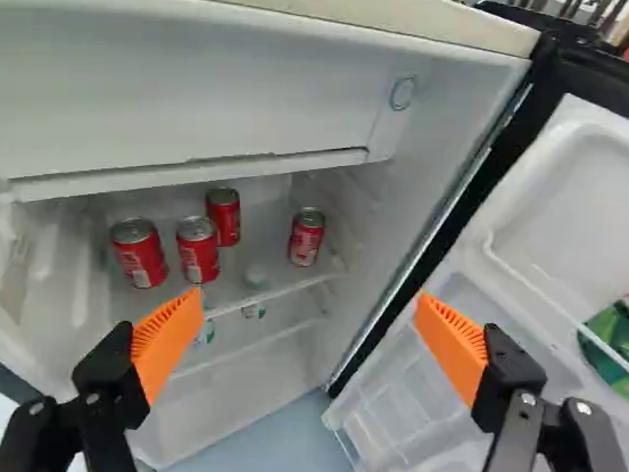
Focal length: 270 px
Is the surface at [427, 220] less than 6in from the camera? Reply YES or NO. NO
Is the surface at [529, 110] less than 5.3in from the camera? Reply YES or NO. NO
Is the open white fridge @ [209, 100] less than 10in from the camera? Reply YES or NO. YES
